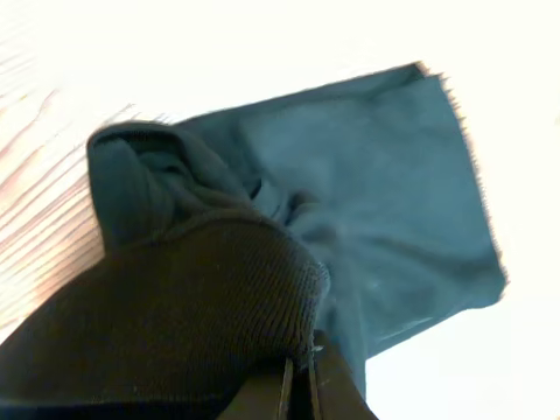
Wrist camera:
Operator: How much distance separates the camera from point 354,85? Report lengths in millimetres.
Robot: around 284 millimetres
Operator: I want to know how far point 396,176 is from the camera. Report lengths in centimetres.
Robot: around 29.1 centimetres
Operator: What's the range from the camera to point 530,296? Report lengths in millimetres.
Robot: around 338 millimetres
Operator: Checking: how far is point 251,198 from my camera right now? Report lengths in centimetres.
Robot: around 26.1 centimetres
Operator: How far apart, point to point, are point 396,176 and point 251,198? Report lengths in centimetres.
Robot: around 11.5 centimetres
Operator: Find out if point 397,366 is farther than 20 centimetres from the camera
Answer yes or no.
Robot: yes
